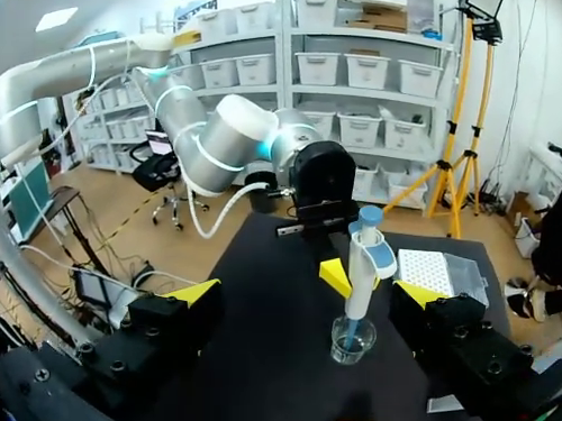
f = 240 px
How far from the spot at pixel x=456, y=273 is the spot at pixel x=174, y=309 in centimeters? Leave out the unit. 55
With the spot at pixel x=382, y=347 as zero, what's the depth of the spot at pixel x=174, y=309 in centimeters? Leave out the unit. -27
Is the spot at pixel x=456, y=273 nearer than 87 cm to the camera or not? Yes
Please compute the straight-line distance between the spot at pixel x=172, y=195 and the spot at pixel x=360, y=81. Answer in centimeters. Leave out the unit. 199
